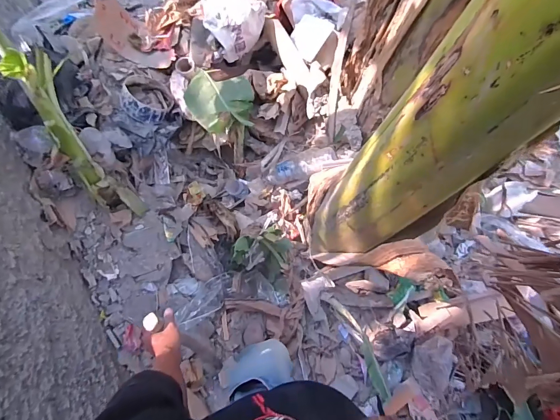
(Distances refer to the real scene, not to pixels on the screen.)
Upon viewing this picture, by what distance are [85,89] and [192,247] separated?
2.312 feet

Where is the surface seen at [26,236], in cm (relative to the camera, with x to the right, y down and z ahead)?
(-76.4, 8.0, 103.7)

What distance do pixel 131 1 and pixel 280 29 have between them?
1114mm

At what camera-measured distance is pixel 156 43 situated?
1329 millimetres

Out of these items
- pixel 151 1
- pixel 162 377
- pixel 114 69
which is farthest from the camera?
pixel 151 1

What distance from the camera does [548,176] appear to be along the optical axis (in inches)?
66.20

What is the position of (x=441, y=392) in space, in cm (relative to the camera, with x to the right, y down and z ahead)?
(62.3, 70.4, 133.2)

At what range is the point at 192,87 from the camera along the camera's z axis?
1.293m

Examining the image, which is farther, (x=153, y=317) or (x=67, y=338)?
(x=67, y=338)

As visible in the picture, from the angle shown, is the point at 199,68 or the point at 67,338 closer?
the point at 67,338

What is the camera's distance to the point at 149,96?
132.1 cm

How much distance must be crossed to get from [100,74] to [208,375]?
125.4cm

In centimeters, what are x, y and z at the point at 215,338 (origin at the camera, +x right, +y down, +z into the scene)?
(-26.4, 52.5, 140.5)

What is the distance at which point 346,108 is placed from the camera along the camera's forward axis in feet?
4.293

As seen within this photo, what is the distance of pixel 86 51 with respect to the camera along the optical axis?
1336 millimetres

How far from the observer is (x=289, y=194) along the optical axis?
54.38 inches

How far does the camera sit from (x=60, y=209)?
1.227 metres

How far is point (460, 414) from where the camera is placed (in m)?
1.327

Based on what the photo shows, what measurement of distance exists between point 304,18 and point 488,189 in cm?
123.6

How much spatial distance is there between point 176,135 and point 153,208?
30.0 cm

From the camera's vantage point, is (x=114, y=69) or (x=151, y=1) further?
(x=151, y=1)

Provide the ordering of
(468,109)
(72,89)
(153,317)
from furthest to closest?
(72,89), (153,317), (468,109)

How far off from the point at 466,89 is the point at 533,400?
142.2 centimetres
